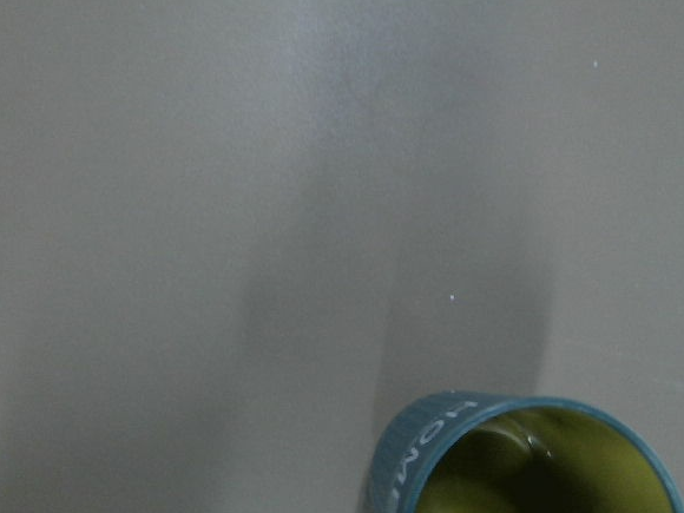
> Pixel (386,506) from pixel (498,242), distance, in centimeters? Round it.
Somewhere around 16 centimeters.
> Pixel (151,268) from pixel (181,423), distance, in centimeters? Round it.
Somewhere around 8 centimeters.
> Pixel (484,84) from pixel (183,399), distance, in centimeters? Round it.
Somewhere around 23 centimeters.
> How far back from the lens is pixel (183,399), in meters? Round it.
Somewhere near 0.26 meters.
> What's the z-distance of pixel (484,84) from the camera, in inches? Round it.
I'd estimate 12 inches.
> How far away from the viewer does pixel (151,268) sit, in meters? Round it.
0.27 meters or so.
